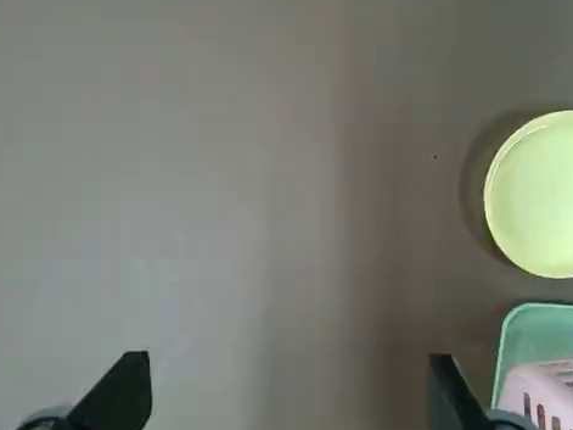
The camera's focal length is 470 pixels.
Q: Camera-to-pixel [427, 300] range?
A) 798 mm
B) 534 mm
A: B
Q: Is pixel [196, 128] less than 380 mm away from where the picture was taken?
A) Yes
B) No
A: B
Q: Need depth of pixel [203, 227] from the camera.
A) 282 mm
B) 530 mm
A: B
Q: Let me know whether pixel [186, 366] is farther from the camera than 240 mm.
A) Yes
B) No
A: A
Q: Compute the depth of pixel [245, 145] in camera coordinates.
A) 518 mm
B) 242 mm
C) 113 mm
D) 53 mm
A: A
